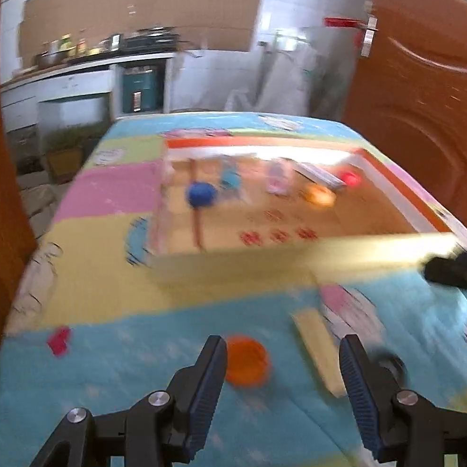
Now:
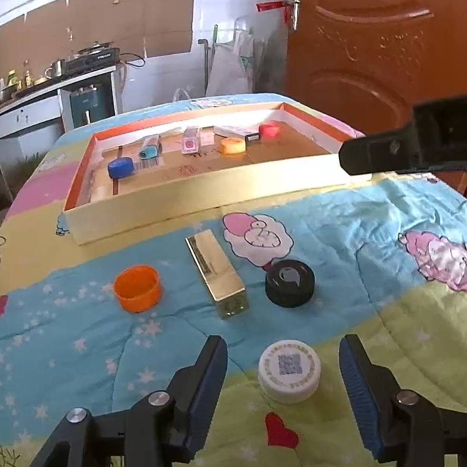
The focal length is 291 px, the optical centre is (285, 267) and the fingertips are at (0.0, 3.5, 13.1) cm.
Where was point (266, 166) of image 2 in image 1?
[366, 242]
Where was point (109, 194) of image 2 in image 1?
[192, 230]
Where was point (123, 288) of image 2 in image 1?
[229, 360]
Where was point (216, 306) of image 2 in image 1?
[323, 392]
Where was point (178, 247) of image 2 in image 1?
[277, 316]
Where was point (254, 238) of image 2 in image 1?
[350, 318]
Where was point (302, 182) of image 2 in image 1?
[389, 258]
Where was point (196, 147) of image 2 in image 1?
[283, 189]
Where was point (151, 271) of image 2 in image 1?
[260, 347]
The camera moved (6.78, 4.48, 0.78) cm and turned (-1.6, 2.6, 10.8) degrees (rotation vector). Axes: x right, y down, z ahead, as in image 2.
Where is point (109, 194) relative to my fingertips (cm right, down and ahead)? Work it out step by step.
In image 1: (192, 230)
Lens distortion: too large to triangulate
Depth ~ 24.1 cm
Right of the camera ~ -17.3 cm
Down from the camera ~ -7.2 cm
From the fingertips = (right, down, depth) - fingertips = (-17.3, -7.2, 24.1) - (0.0, 3.5, 13.1) = (-17.3, -10.7, 11.0) cm
Between the fingers? no
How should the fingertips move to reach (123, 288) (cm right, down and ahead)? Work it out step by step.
In image 1: (229, 360)
Lens distortion: too large to triangulate
Depth ~ 15.7 cm
Right of the camera ~ -9.9 cm
Down from the camera ~ 1.3 cm
From the fingertips = (right, down, depth) - fingertips = (-9.9, 1.3, 15.7) - (0.0, 3.5, 13.1) = (-9.9, -2.2, 2.6) cm
Between the fingers? no
